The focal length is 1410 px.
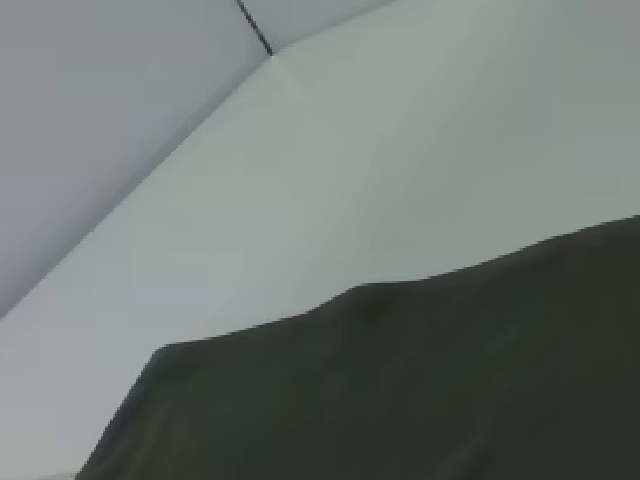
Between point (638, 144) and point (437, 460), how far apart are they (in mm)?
220

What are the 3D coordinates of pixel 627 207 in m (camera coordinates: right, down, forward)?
(0.132, -0.014, 0.616)

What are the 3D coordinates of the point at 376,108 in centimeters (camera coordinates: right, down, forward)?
(3.9, -9.0, 97.0)

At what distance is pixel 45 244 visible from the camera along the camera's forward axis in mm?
1093

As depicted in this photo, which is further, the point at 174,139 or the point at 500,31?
the point at 174,139

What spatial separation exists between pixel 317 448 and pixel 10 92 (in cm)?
59.1

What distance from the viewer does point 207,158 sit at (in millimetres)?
1123

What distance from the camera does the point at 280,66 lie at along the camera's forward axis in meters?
1.266

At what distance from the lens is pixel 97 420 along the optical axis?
75.5cm

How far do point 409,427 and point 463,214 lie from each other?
18.5 cm

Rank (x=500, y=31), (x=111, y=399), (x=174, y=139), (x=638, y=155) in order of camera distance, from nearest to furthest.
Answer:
1. (x=638, y=155)
2. (x=111, y=399)
3. (x=500, y=31)
4. (x=174, y=139)

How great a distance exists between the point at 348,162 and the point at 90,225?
30.7cm

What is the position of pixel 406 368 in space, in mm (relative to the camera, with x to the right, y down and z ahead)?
(36, 54, 599)

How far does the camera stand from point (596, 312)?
0.549 m

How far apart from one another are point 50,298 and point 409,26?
0.355 metres

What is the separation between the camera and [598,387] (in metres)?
0.501

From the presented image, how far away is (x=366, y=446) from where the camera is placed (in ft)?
1.844

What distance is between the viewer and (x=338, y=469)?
21.94 inches

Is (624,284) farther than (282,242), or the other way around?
(282,242)

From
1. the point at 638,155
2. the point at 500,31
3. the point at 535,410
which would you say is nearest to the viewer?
the point at 535,410

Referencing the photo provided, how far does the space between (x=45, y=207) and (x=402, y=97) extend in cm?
30.8

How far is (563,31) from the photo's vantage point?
34.85 inches

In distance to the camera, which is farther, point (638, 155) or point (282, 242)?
point (282, 242)
